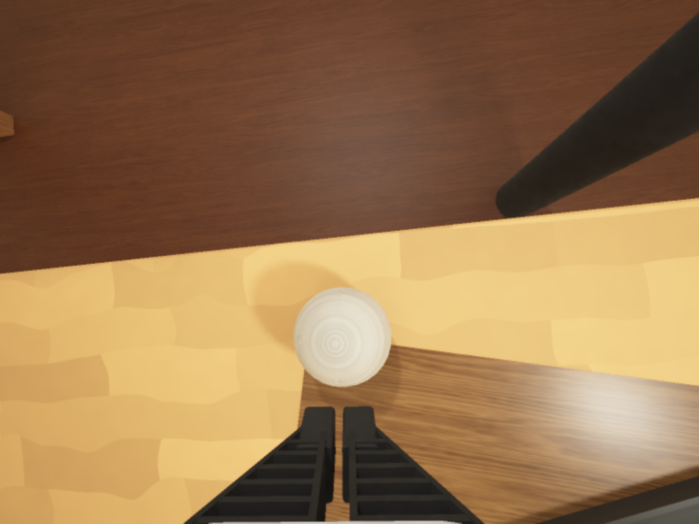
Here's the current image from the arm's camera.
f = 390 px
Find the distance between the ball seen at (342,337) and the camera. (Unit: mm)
234

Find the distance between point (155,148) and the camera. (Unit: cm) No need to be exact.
103

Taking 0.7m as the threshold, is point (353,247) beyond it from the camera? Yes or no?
No.

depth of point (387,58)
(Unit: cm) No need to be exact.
97

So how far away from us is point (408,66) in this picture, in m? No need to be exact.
0.96

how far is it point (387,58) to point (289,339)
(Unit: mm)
880

